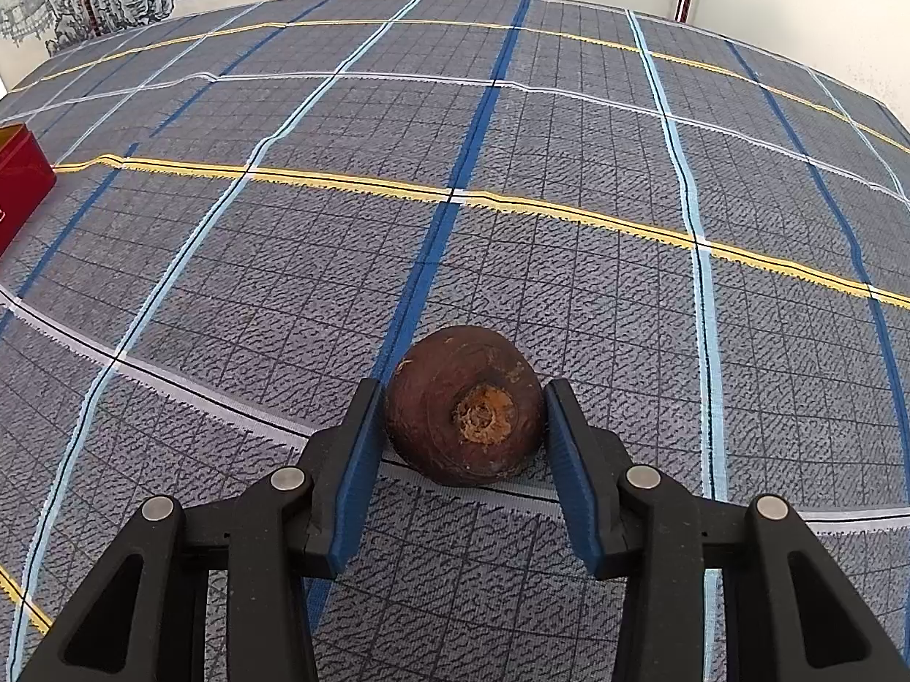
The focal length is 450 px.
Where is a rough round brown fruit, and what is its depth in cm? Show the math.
Location: (463, 400)
Edge pixels: (385, 406), (543, 406)
Span in the image = 543 - 385 = 158 px
Real span: about 3.9 cm
Depth = focal length * real span / span in the image = 450 * 3.9 / 158 = 11.1 cm
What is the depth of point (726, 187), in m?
0.193
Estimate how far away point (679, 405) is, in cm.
12.5
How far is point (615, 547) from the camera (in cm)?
6.2
